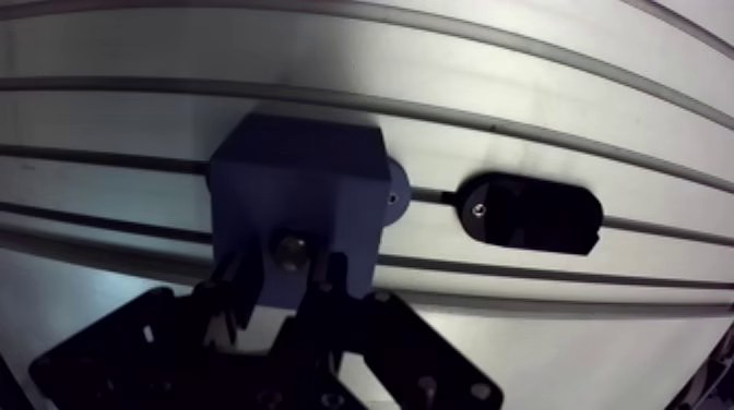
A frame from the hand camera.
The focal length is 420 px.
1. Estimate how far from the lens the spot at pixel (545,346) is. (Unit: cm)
30.6 cm
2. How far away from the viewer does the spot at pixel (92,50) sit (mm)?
195 mm
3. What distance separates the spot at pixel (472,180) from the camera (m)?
0.243 m
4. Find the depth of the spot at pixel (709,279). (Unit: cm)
29.8 cm
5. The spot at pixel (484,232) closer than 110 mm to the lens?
No
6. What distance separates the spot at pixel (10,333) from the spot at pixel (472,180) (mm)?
448 mm
